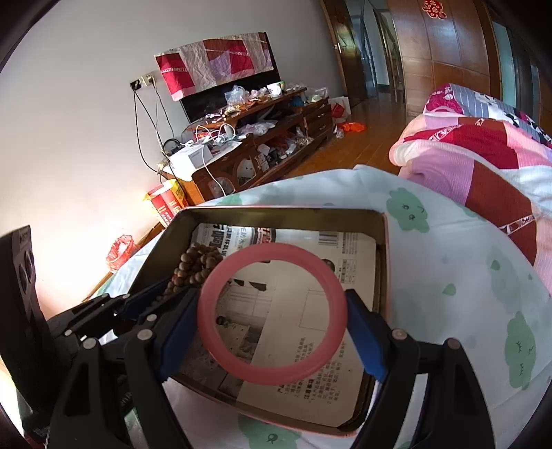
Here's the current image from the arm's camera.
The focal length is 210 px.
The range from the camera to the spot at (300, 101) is 137 cm.
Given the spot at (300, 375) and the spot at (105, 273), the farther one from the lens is the spot at (105, 273).
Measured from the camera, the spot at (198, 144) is 98 cm away.
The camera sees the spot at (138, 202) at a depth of 122 cm.
